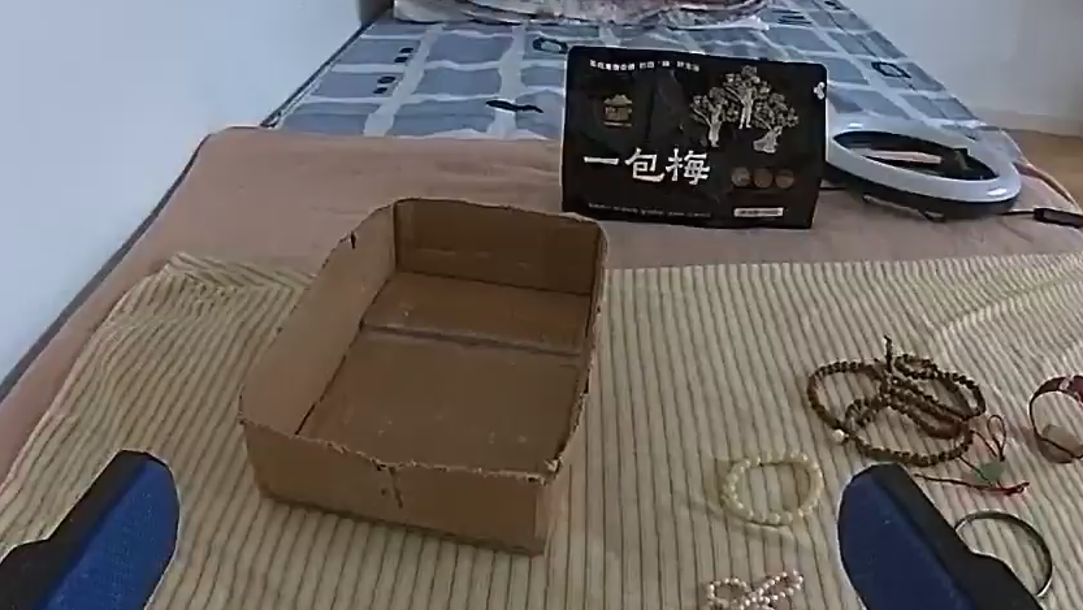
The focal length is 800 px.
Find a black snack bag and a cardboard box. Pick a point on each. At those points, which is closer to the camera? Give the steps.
Black snack bag: at (666, 134), depth: about 68.6 cm
Cardboard box: at (420, 388), depth: about 49.8 cm
Depths: 49.8 < 68.6
Answer: cardboard box
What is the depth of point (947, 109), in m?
1.066
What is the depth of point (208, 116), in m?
0.846
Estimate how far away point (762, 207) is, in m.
0.690
